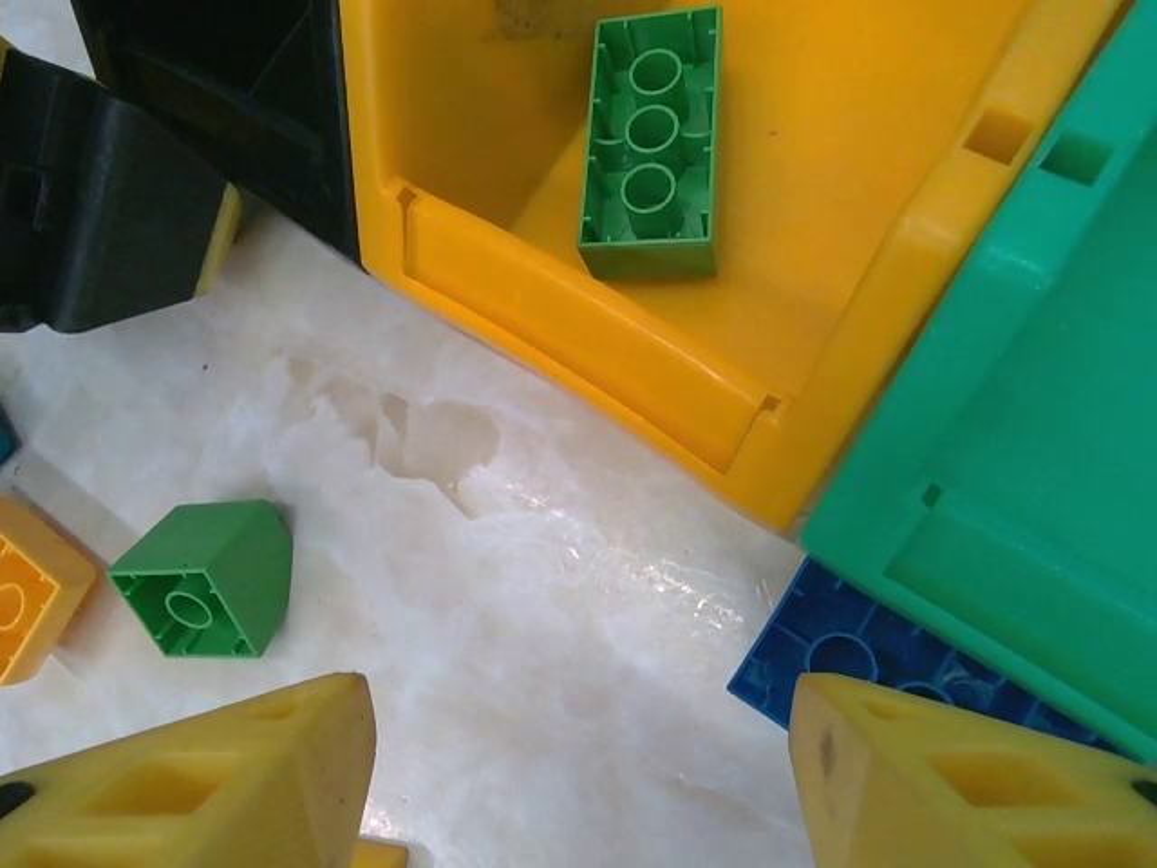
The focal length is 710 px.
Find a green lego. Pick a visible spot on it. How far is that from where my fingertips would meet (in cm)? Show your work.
Where the fingertips would meet: pixel (583, 710), depth ≈ 9.3 cm
Green lego: pixel (648, 185), depth ≈ 17.3 cm
Forward = object depth − fingertip depth = 17.3 − 9.3 = 8.0 cm
Right of the fingertips ≈ 1.6 cm
Down from the fingertips ≈ -9.8 cm
Straight-line distance = √(forward² + right² + down²) = √(8.0² + 1.6² + (-9.8)²) = 12.8 cm
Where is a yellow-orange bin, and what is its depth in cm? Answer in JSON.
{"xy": [881, 122], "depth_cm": 17.8}
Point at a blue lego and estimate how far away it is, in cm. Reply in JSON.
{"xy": [825, 628], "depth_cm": 14.2}
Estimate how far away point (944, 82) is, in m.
0.176
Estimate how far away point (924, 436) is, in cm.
10.2
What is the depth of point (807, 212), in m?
0.180
